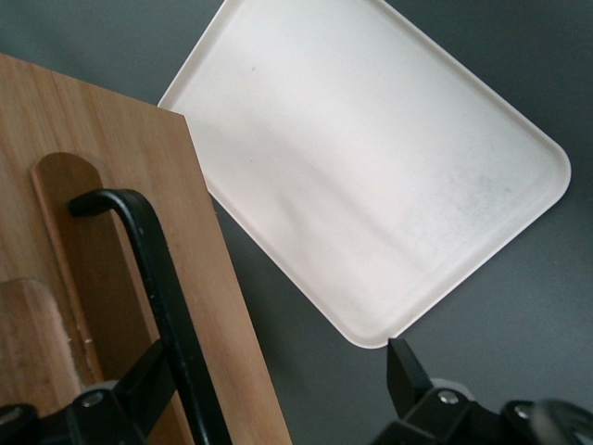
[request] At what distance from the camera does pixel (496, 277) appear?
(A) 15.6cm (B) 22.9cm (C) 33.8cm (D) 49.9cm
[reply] C
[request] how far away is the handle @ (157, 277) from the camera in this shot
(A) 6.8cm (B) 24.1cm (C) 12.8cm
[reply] C
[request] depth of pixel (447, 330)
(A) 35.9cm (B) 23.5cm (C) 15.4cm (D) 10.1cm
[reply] A
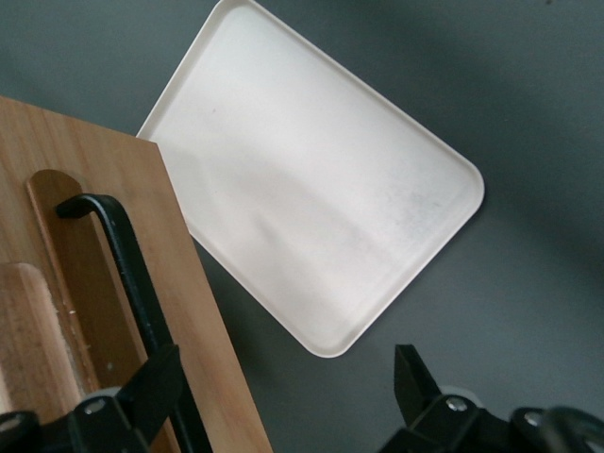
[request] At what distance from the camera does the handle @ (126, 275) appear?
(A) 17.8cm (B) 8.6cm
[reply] A
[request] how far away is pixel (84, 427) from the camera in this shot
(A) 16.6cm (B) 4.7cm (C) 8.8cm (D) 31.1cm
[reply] C
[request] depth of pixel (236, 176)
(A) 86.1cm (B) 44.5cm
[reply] B
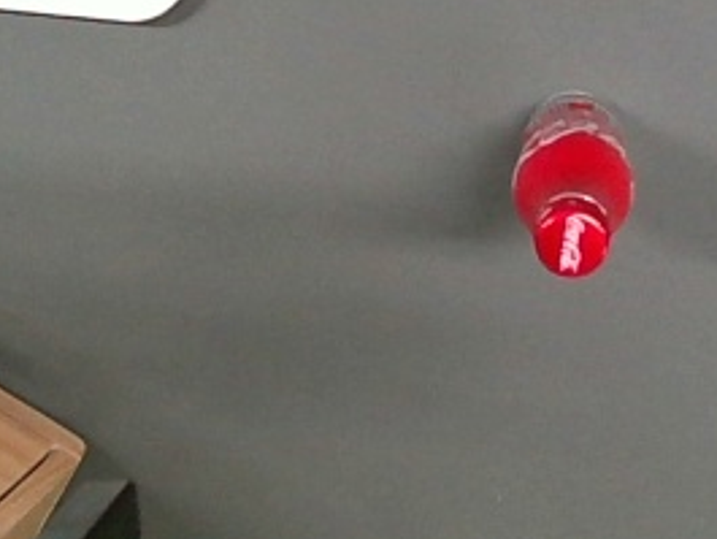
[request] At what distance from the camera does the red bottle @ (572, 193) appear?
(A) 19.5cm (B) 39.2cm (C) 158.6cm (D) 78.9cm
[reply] B
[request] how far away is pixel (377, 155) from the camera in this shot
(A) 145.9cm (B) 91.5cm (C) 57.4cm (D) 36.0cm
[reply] C
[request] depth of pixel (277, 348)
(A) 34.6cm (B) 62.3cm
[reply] B
